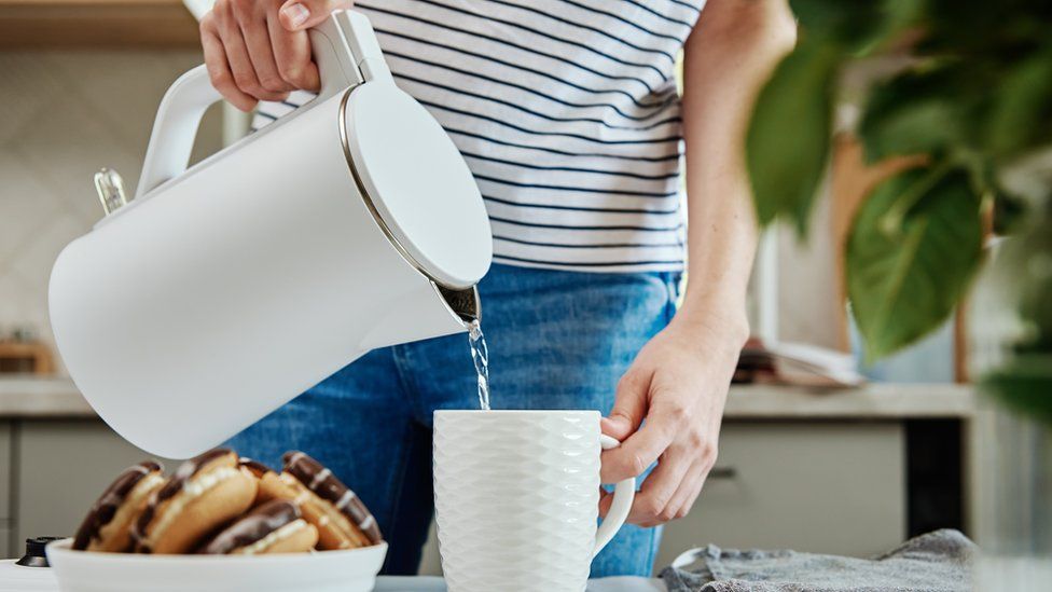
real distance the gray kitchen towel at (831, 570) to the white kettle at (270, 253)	0.366 metres
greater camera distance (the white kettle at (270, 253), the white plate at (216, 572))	The white kettle
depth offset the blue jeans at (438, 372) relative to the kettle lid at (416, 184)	0.238 metres
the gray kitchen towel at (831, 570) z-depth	0.899 metres
